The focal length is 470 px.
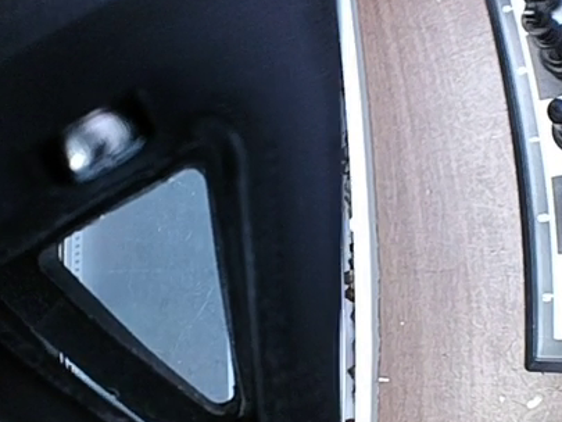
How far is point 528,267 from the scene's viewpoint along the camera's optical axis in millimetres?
174

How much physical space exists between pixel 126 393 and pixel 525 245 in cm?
16.3

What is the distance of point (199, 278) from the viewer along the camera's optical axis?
0.370m

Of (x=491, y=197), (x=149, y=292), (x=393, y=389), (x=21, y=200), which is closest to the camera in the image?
(x=21, y=200)

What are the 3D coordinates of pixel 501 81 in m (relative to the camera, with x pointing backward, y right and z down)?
(-0.203, 0.105, -0.062)

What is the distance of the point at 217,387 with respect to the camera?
13.42 inches

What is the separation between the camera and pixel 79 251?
598 millimetres

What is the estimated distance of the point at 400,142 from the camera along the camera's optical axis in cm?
24.5

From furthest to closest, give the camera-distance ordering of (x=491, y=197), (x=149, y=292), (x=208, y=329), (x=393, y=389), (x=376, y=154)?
(x=149, y=292)
(x=208, y=329)
(x=376, y=154)
(x=393, y=389)
(x=491, y=197)

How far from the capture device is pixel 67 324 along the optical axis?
0.077 meters

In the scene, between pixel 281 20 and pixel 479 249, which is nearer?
pixel 281 20

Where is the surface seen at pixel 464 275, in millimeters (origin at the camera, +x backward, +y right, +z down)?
(-211, 87, 30)

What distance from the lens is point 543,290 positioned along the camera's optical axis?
167mm

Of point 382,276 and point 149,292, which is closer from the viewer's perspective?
point 382,276

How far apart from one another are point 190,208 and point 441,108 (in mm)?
229

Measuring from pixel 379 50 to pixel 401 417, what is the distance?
0.202 m

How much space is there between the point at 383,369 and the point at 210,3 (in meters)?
0.236

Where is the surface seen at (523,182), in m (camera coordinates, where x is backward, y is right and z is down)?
(-0.177, 0.100, -0.013)

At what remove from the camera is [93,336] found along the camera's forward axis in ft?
0.257

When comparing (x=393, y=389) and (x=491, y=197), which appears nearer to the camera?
(x=491, y=197)

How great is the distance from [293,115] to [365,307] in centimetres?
22.6

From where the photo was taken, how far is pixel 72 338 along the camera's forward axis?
7.7cm

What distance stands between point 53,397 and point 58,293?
34mm
